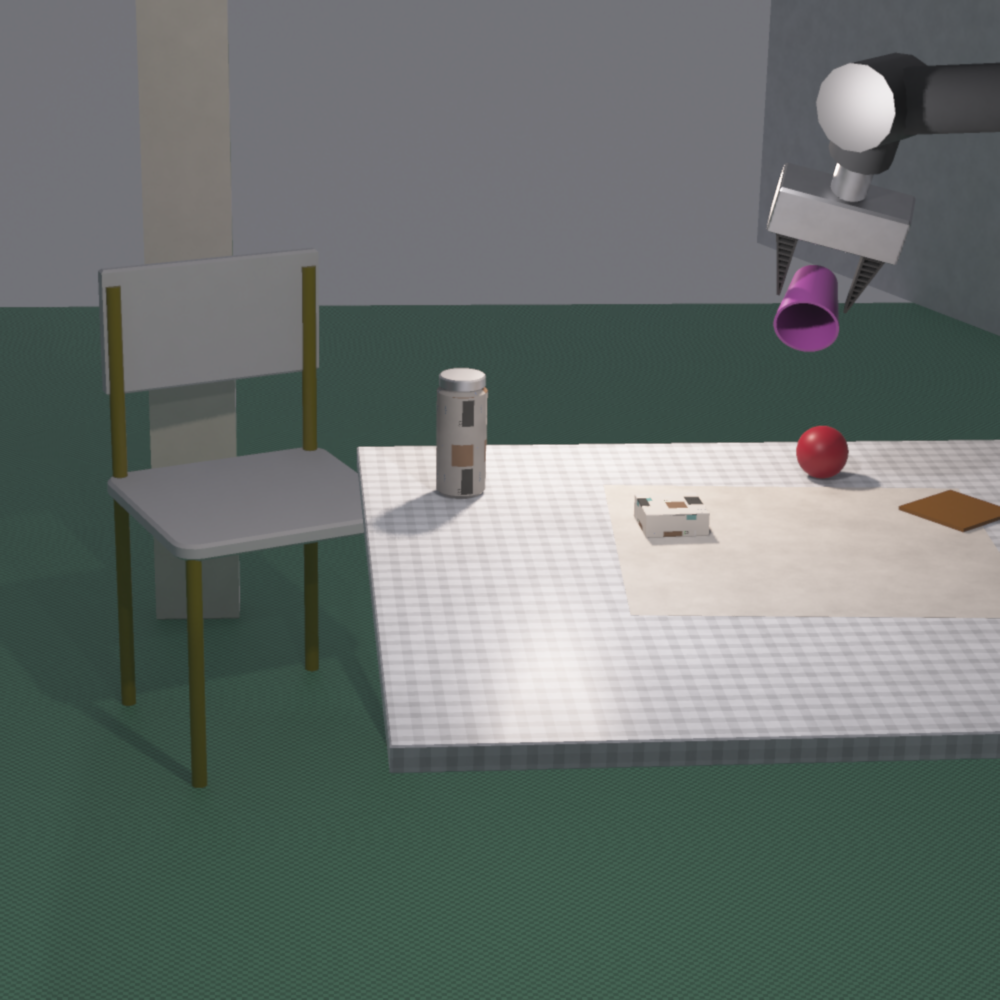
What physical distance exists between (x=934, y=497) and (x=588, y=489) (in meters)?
0.429

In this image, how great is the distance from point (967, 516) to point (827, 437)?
21.1 centimetres

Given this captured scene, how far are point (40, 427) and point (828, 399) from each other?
7.022 feet

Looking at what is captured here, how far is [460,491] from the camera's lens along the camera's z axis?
2.798 meters

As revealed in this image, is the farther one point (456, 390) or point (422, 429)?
point (422, 429)

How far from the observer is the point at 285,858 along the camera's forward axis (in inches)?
149.85

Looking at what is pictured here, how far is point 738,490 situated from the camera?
2.857m

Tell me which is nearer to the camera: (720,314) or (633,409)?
(633,409)

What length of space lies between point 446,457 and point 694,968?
3.655 ft

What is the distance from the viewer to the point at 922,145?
282.59 inches

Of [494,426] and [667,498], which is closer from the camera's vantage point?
[667,498]

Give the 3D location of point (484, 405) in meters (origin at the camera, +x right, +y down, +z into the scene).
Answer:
(-0.019, -0.115, 2.779)

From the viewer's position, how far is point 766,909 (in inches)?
144.84

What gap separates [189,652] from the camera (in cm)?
395.6

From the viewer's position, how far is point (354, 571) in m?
5.033

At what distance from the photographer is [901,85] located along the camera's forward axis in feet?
7.751

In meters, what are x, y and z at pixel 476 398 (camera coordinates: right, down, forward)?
(-0.028, -0.123, 2.764)
